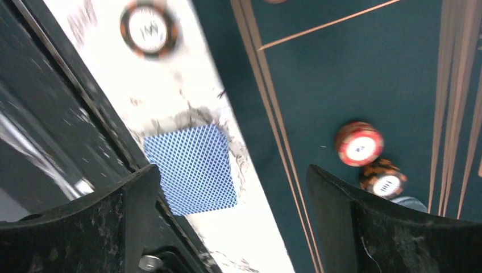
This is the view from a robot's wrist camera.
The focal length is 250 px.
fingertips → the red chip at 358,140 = 0.140 m
